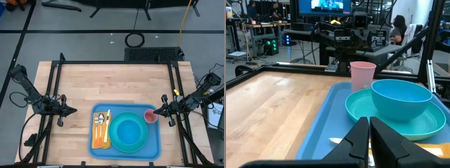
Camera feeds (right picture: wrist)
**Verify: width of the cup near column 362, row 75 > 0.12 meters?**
Nope

